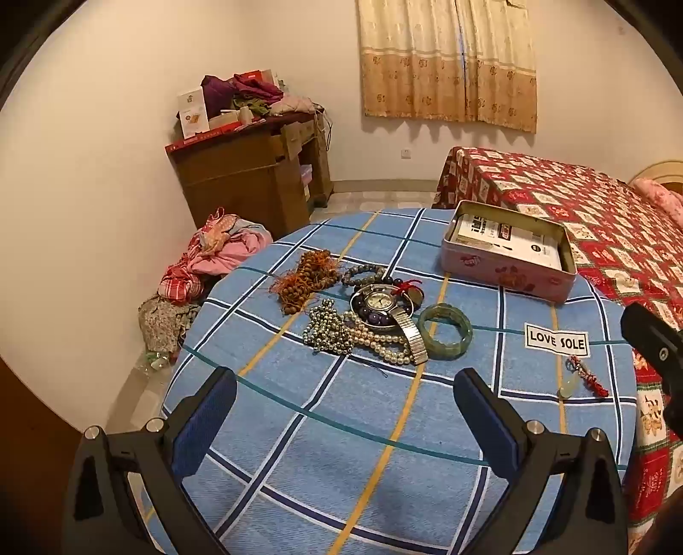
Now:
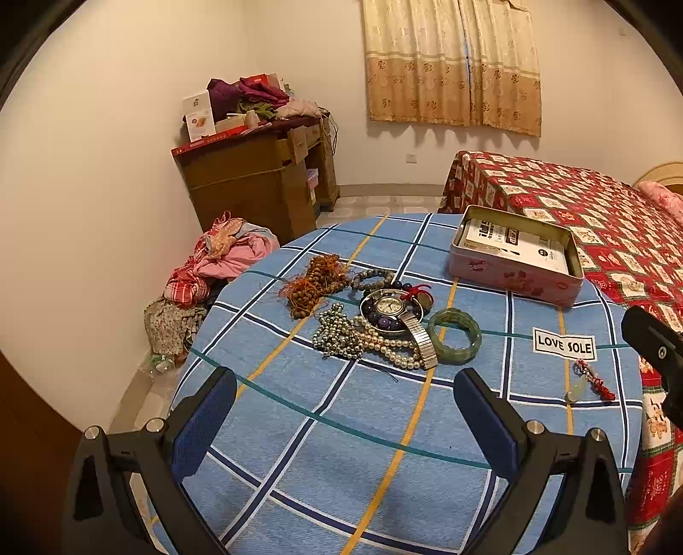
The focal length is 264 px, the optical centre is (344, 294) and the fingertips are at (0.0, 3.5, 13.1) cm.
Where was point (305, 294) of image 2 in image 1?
[295, 290]
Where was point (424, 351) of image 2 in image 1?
[414, 346]
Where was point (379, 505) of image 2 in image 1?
[369, 500]
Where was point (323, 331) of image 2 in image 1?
[313, 326]
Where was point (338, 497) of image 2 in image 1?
[328, 493]
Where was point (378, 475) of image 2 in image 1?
[368, 471]
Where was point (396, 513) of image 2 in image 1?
[387, 509]
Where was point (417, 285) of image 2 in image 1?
[408, 280]
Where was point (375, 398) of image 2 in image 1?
[365, 394]
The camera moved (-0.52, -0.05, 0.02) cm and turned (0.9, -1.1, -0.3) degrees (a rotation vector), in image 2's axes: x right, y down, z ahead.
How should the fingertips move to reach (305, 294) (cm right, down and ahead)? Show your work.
In image 1: (295, 290)
Lens distortion: small
Without the rotation = (295, 290) rotated by (-0.9, 1.1, 0.3) degrees = (300, 294)
Disparity in x = 300 - 305 = -5 px, too small to triangulate
Depth: about 32.4 cm
Right of the camera: about -4.9 cm
Down from the camera: about -0.1 cm
Offset = (right, down, depth) - fingertips = (-4.9, -0.1, 32.4) - (0.0, 3.5, 13.1) = (-4.9, -3.6, 19.3) cm
Between the fingers? no
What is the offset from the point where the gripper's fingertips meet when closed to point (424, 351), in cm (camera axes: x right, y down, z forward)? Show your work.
In image 1: (414, 346)
Lens distortion: small
Without the rotation = (414, 346) rotated by (-0.9, 1.1, 0.3) degrees = (419, 351)
Disparity in x = 419 - 424 = -5 px, too small to triangulate
Depth: about 24.5 cm
Right of the camera: about 7.8 cm
Down from the camera: about 5.5 cm
Offset = (right, down, depth) - fingertips = (7.8, 5.5, 24.5) - (0.0, 3.5, 13.1) = (7.8, 2.0, 11.4) cm
Between the fingers? no
